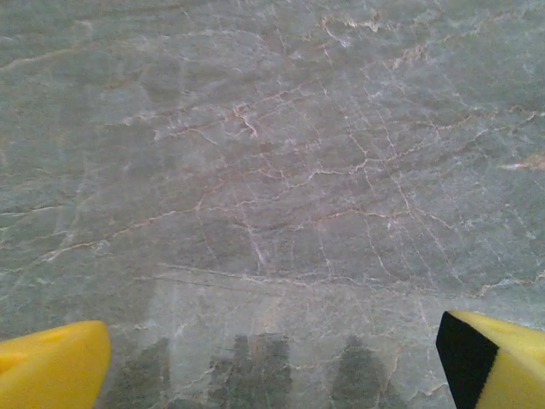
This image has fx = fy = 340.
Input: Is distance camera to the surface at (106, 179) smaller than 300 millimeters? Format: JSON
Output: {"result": true}
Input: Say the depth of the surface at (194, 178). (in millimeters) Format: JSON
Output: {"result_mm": 157}
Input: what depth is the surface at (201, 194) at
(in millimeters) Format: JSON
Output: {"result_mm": 154}
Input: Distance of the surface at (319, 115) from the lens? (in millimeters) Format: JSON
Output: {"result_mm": 177}
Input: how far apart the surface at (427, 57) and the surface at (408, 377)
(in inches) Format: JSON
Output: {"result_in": 6.9}
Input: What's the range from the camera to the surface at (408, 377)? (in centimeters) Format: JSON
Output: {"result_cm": 12.5}
